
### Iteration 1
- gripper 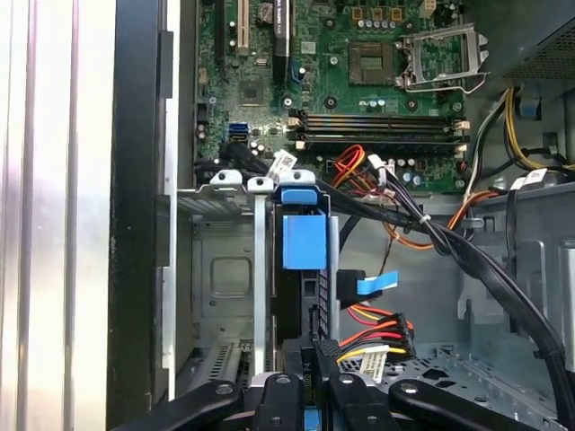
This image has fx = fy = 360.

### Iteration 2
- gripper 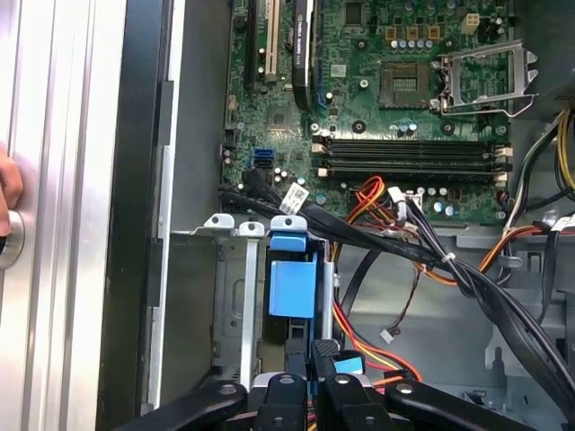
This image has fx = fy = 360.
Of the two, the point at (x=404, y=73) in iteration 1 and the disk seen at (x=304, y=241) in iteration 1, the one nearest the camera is the disk seen at (x=304, y=241) in iteration 1.
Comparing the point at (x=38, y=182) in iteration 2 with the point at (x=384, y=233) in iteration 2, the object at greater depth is the point at (x=38, y=182) in iteration 2.
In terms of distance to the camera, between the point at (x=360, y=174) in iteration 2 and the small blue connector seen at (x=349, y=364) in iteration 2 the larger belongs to the point at (x=360, y=174) in iteration 2.
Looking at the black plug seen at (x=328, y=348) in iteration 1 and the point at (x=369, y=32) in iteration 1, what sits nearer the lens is the black plug seen at (x=328, y=348) in iteration 1.
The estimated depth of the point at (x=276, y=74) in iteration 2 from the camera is 31.4 cm.
